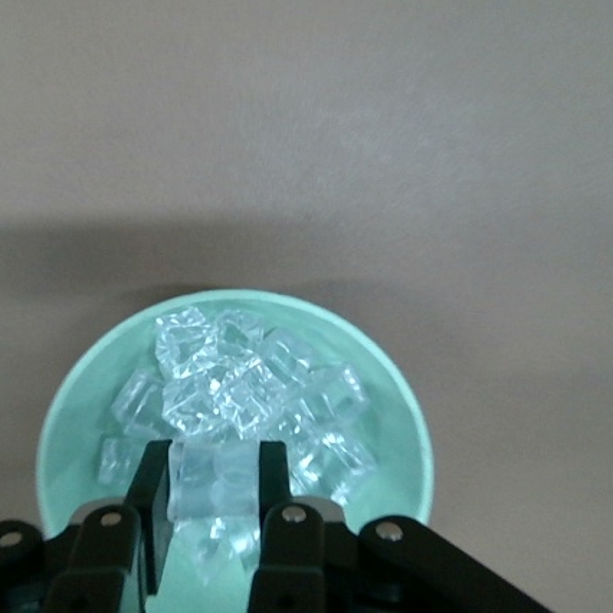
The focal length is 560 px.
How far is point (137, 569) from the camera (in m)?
0.11
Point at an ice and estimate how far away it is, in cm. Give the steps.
Position in the image: (138, 403)
Endpoints: (113, 412), (163, 401)
Size in pixels = √((163 - 113)² + (412 - 401)²) = 51 px
Physical size ≈ 2.0 cm
Distance from the camera = focal length × physical size / size in pixels = 560 × 2.0 / 51 = 22.0 cm
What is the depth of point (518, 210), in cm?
23.0
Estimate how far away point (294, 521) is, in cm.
11.4
